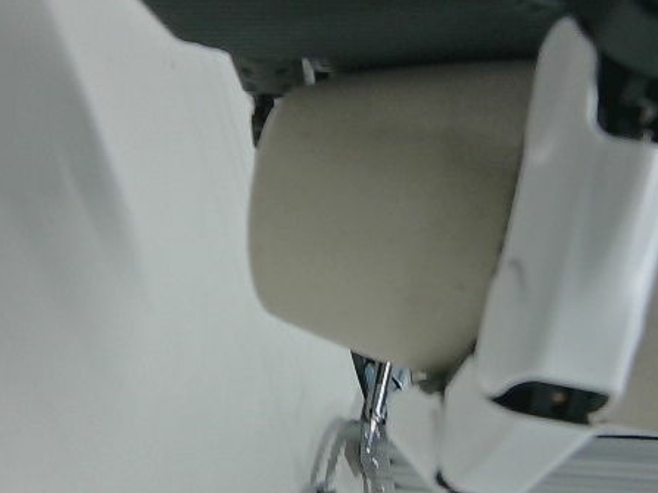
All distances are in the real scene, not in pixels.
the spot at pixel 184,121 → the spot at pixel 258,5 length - 21.9 cm.
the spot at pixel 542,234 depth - 7.9 cm.
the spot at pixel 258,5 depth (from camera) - 8.7 cm.
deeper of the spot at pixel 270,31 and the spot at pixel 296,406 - The spot at pixel 296,406.
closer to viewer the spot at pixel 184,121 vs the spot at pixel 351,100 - The spot at pixel 351,100.
